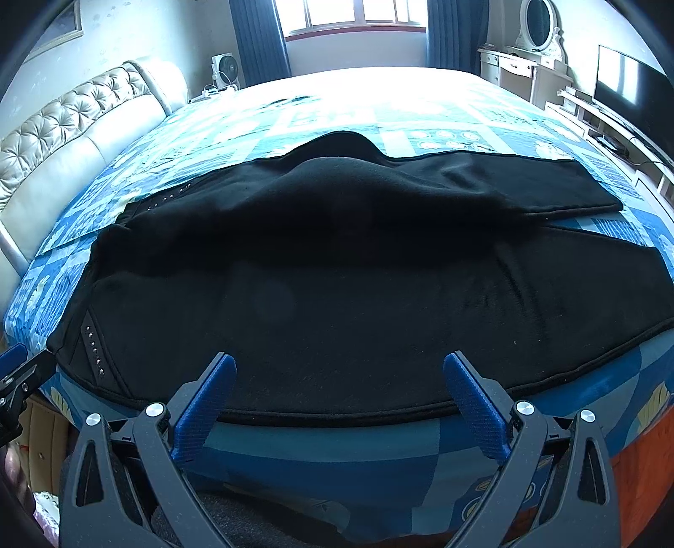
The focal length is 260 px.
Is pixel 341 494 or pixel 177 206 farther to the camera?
pixel 177 206

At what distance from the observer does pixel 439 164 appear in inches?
11.10

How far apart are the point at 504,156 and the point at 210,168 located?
1.591 ft

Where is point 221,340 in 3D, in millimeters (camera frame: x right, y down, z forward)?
(-86, 42, 170)

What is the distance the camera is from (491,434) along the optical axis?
2.46 inches

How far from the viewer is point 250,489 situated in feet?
0.37

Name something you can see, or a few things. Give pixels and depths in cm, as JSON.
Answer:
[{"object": "pants", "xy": [358, 295], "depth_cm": 18.3}]

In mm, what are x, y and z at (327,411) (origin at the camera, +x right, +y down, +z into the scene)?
(-8, 74, 136)

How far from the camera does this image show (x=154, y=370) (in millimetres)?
155

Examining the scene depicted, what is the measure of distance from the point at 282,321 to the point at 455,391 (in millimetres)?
122

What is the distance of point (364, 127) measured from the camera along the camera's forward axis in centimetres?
40.4

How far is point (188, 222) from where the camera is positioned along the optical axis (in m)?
0.23

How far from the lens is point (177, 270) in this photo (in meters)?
0.22

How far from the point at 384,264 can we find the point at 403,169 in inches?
6.21

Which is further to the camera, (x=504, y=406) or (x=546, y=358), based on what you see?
(x=546, y=358)

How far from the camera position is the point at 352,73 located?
36.36 inches

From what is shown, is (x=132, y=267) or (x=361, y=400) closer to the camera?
(x=361, y=400)

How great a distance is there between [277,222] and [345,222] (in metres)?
0.06
